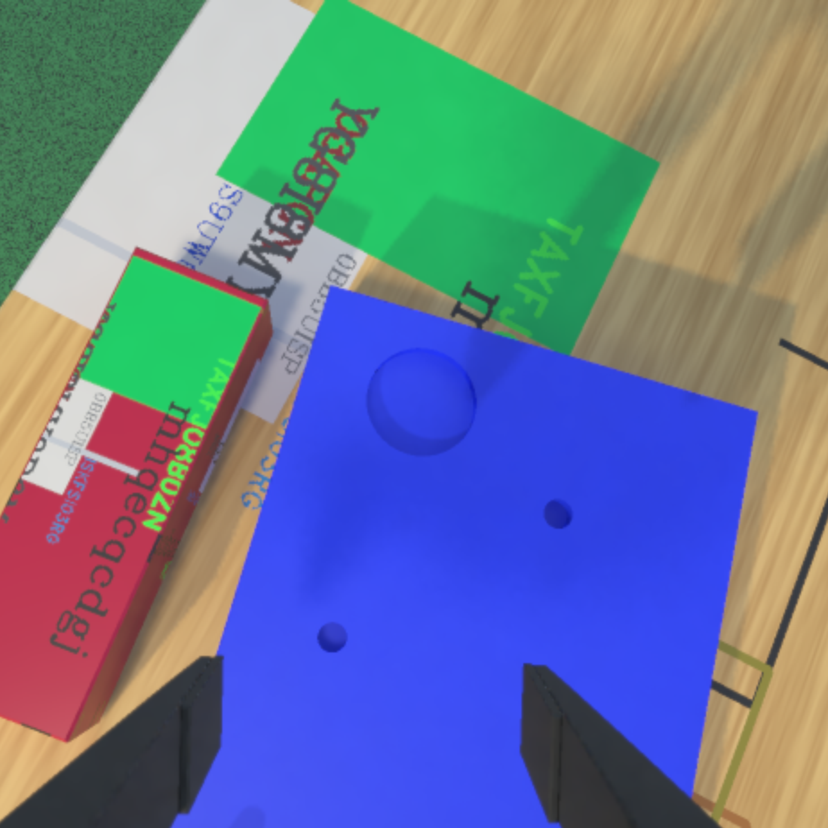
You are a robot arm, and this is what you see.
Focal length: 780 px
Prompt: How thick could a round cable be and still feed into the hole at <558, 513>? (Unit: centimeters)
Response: 0.8

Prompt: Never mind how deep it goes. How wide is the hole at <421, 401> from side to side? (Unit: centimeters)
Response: 3.0

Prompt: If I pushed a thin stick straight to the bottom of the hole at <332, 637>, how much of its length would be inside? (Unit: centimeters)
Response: 0.5

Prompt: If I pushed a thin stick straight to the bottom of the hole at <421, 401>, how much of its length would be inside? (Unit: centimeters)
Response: 0.4

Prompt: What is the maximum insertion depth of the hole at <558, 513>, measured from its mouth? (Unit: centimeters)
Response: 0.5

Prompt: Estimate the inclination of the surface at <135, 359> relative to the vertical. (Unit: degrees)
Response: 90

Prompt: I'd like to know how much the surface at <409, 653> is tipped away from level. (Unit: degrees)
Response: 0

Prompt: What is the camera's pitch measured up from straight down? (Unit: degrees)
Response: 15

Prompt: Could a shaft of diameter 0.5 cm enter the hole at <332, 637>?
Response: yes

